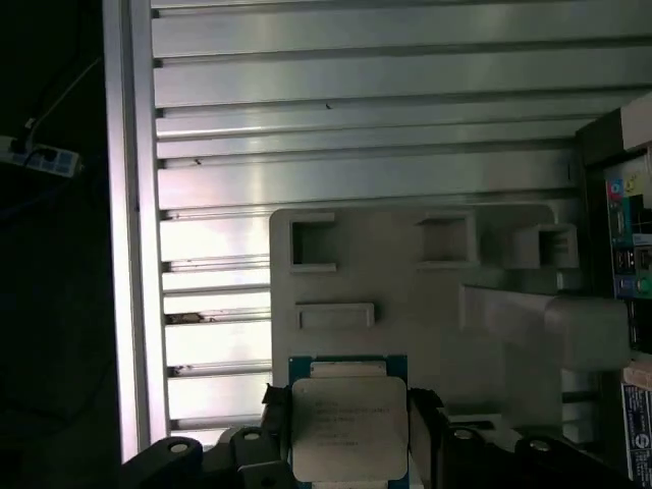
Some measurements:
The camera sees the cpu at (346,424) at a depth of 5.8 in.
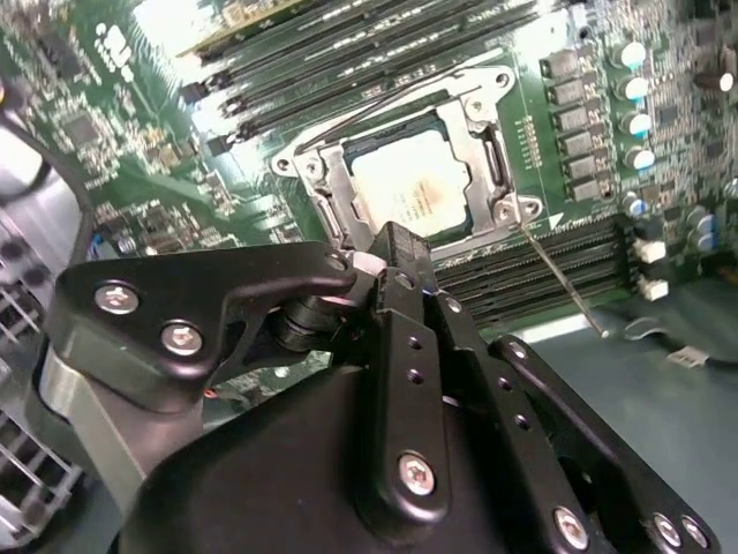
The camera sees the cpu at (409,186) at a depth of 7.6 in.
